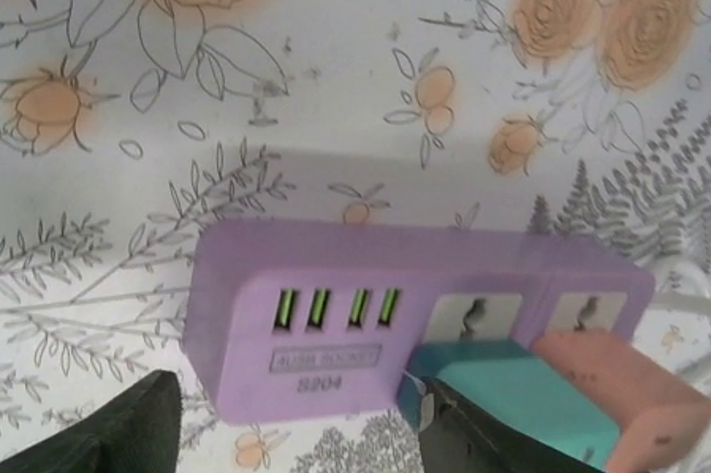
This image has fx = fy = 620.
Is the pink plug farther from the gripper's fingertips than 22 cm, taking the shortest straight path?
no

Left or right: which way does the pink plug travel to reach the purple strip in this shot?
left

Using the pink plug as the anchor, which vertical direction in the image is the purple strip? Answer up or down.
up

